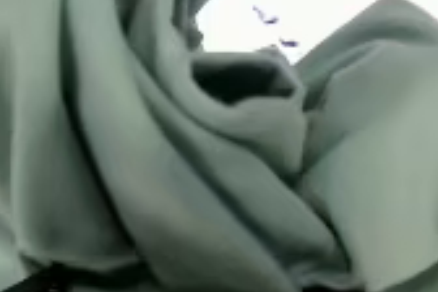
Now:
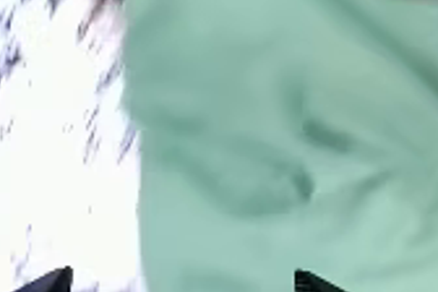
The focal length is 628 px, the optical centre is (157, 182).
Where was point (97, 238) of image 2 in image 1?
out of view
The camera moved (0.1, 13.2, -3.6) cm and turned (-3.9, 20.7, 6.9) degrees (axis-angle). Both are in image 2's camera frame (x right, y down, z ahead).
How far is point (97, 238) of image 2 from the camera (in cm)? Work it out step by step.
Same point in image 1: out of view, so can't triangulate
Estimated depth ≈ 30.6 cm
